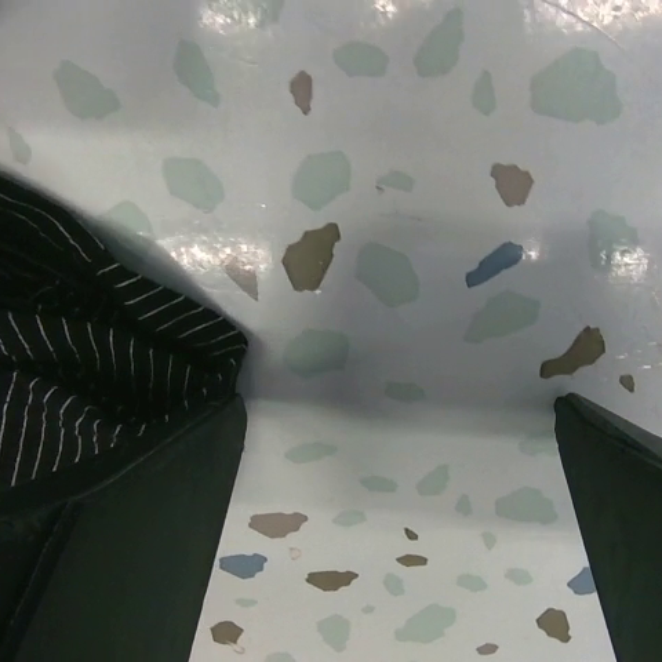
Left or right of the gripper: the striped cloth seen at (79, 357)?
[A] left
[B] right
[A]
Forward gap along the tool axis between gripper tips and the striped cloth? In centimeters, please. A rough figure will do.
1 centimetre.
